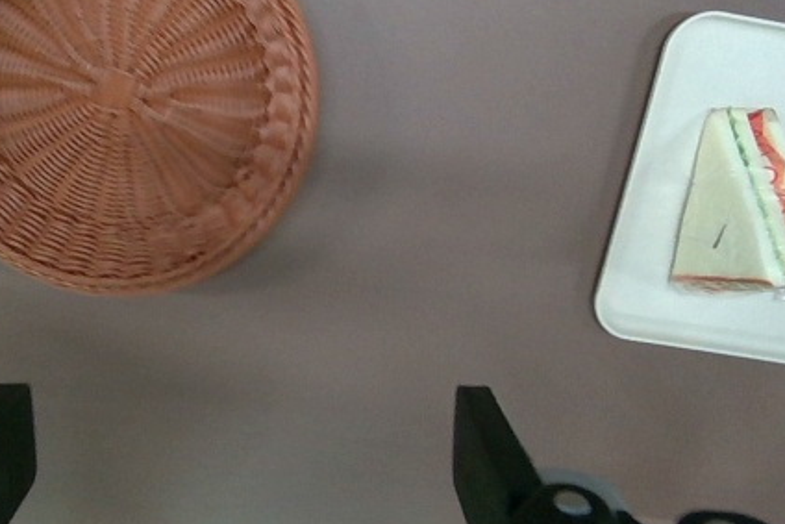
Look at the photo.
**Question:** How much more forward travel do the fingers need to be level with the basket seen at (106, 82)?
**Answer:** The basket seen at (106, 82) lies ahead of the gripper tips, along the gripper axis, by 38.6 cm.

**Question:** Horizontal and vertical move so the jaws point at the basket seen at (106, 82)?
**Answer:** The gripper is lined up with the basket seen at (106, 82) once it moves 13.2 cm left and 5.2 cm up.

